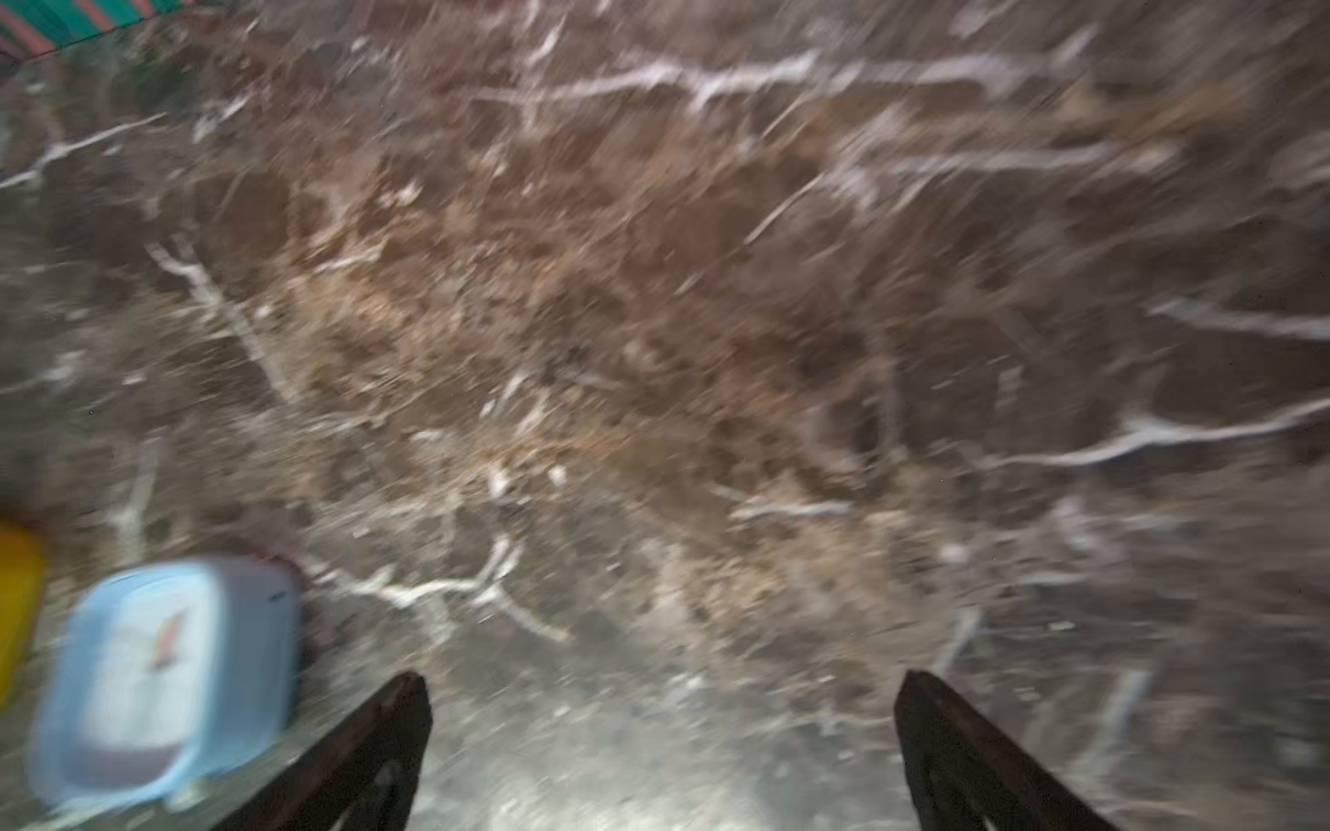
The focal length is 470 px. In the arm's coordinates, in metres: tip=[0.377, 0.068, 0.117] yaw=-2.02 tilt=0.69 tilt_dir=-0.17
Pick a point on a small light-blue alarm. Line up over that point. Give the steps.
Small light-blue alarm: at (164, 676)
Going straight down, the gripper lands at: (717, 608)
Offset right in the image: about -0.239 m
Offset up in the image: about -0.032 m
Image right, in the arm's axes = (cos(yaw), sin(yaw)) = (cos(-2.02), sin(-2.02)) = (-0.434, -0.901)
Image up, in the arm's axes = (-sin(yaw), cos(yaw)) = (0.901, -0.434)
Move = offset right * image right + offset up * image up = -0.239 * (-0.434, -0.901) + (-0.032) * (0.901, -0.434) = (0.075, 0.229) m
New position = tip + move = (0.377, 0.068) + (0.075, 0.229) = (0.452, 0.297) m
Length of the move = sqrt(0.075^2 + 0.229^2) = 0.241 m
Lined up to begin with (within 0.02 m)? 0.241 >= 0.02, so no
